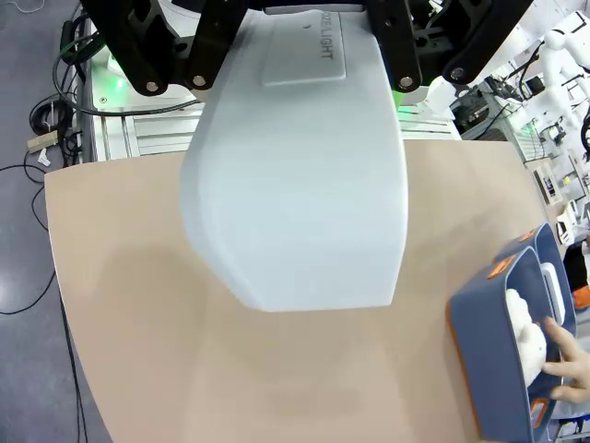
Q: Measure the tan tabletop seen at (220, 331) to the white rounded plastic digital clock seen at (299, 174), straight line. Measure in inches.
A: 8.9
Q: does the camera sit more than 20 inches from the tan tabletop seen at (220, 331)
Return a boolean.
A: False
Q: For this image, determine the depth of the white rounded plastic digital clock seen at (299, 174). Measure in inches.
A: 2.5
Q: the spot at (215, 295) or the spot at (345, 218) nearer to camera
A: spot at (345, 218)
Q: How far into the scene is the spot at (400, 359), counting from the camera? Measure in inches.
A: 13.5
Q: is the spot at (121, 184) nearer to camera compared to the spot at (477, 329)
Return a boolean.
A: True
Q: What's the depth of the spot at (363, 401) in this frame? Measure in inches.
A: 11.7
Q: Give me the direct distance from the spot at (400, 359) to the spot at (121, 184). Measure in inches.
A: 13.3
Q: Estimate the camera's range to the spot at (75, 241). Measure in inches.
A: 8.6
